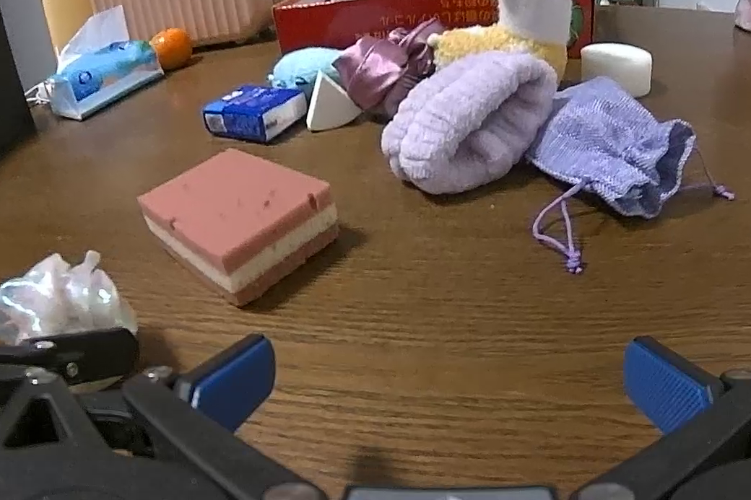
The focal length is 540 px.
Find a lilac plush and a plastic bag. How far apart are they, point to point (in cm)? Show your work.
Lilac plush: at (459, 131), depth ~ 28.3 cm
Plastic bag: at (58, 297), depth ~ 16.3 cm
Gap across the image ~ 17.1 cm
Depth gap = 28.3 - 16.3 = 12.0 cm
Straight-line distance = sqrt(gap across the image**2 + depth gap**2) = sqrt(17.1**2 + 12.0**2) = 20.9 cm
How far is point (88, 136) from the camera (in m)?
0.466
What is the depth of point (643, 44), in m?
0.536
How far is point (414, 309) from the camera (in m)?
0.229
